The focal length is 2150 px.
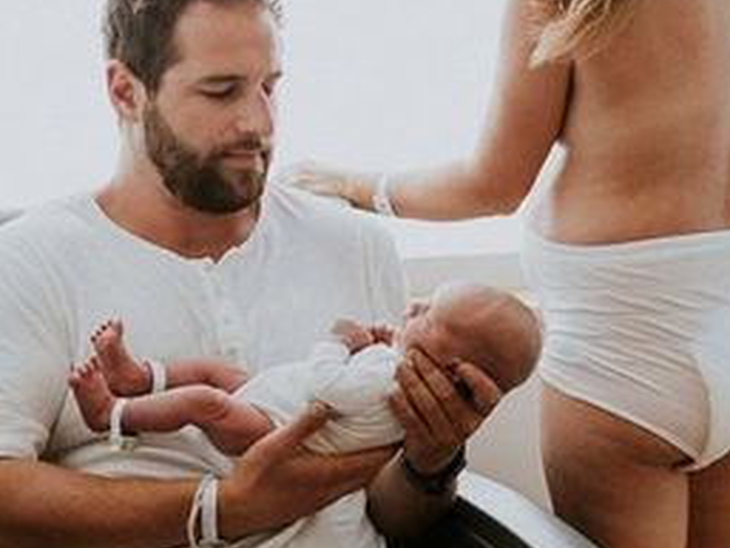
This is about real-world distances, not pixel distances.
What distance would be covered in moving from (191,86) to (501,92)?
38 centimetres

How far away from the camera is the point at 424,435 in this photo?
79.9 inches

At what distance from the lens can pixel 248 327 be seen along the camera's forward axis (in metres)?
2.10

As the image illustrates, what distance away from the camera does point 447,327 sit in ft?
6.45

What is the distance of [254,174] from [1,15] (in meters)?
0.66

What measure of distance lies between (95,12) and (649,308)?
0.81 m

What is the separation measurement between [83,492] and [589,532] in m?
0.62

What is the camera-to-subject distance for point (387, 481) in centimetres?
218

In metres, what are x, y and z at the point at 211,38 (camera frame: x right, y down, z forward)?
(-0.14, -0.22, 2.04)

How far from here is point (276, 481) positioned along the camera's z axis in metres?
1.98

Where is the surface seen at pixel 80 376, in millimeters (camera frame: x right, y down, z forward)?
(-255, 93, 1993)

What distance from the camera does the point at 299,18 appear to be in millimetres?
2704

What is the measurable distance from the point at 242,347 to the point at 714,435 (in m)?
0.52

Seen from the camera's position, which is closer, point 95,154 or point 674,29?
point 674,29

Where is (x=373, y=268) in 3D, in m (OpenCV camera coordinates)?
(0.01, -0.01, 2.19)

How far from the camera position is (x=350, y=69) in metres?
2.73

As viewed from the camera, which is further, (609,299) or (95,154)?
(95,154)

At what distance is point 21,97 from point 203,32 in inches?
25.2

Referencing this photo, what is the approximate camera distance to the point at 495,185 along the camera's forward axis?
2332 mm

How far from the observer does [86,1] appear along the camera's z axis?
8.60 ft

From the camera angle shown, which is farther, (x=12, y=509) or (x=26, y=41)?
(x=26, y=41)
